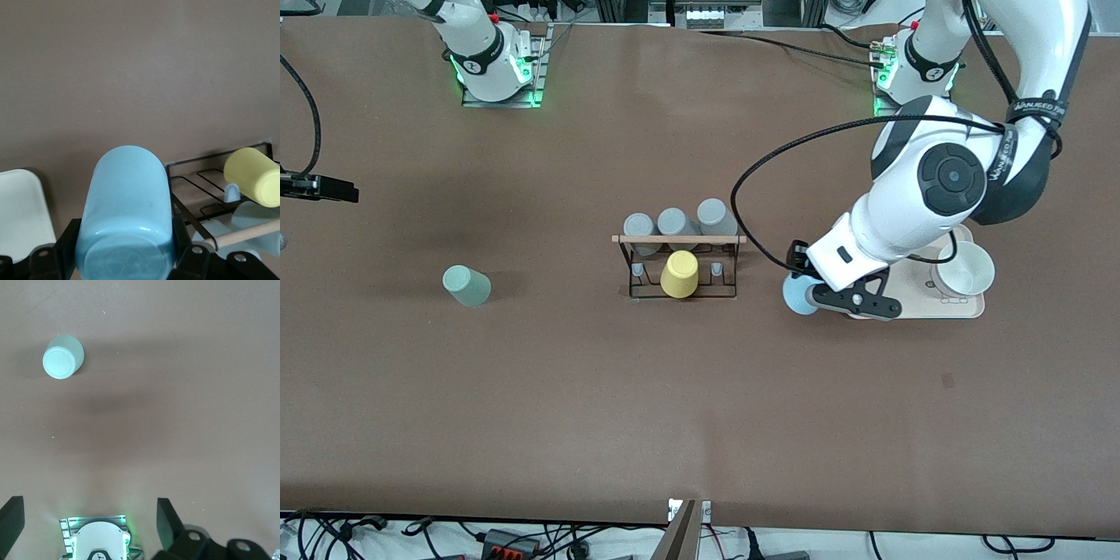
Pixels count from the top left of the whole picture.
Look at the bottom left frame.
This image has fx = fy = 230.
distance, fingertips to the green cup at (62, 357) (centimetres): 28.0
